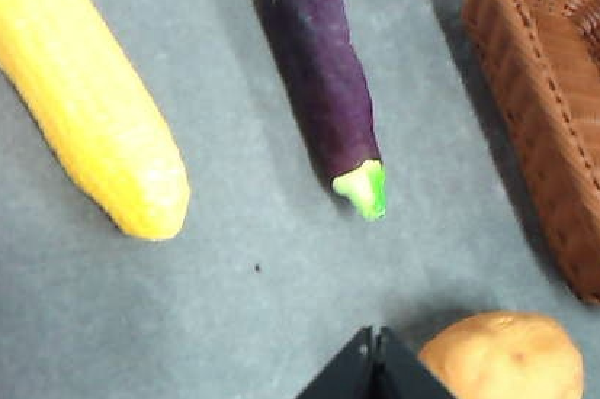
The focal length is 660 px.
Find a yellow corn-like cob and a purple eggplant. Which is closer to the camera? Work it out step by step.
Yellow corn-like cob: at (73, 87), depth ≈ 24.7 cm
Purple eggplant: at (321, 66), depth ≈ 32.9 cm
Compare the depths: 24.7 < 32.9
Closer to the camera: yellow corn-like cob
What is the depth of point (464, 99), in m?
0.434
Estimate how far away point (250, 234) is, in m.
0.299
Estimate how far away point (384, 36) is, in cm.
41.6
